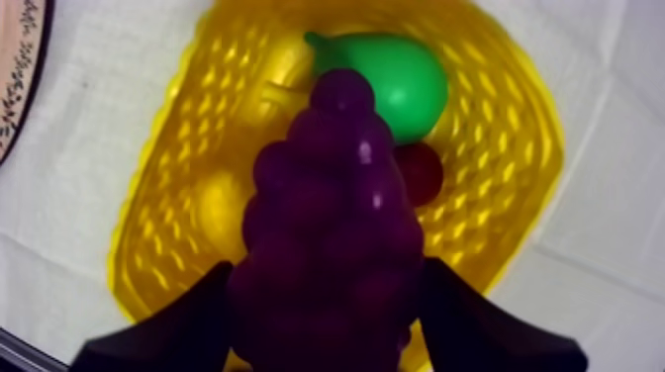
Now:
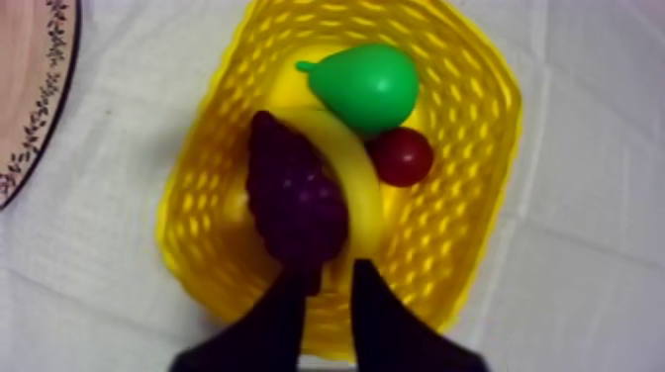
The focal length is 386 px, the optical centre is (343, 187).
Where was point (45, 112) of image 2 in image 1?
[20, 85]
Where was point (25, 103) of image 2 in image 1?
[2, 73]
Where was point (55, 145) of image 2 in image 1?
[34, 118]
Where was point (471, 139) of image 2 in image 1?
[492, 174]
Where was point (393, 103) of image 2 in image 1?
[402, 123]
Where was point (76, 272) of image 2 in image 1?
[63, 243]
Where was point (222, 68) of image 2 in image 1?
[166, 109]
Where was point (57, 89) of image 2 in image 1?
[31, 61]
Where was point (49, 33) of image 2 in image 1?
out of view
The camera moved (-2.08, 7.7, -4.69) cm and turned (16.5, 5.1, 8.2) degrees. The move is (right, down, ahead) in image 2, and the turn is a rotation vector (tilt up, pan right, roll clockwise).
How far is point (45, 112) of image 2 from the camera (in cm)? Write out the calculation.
In image 1: (20, 85)
Lens distortion: too large to triangulate
Estimated depth ≈ 23.3 cm
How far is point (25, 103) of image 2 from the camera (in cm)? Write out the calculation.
In image 1: (2, 73)
Lens distortion: too large to triangulate
Estimated depth ≈ 23.1 cm
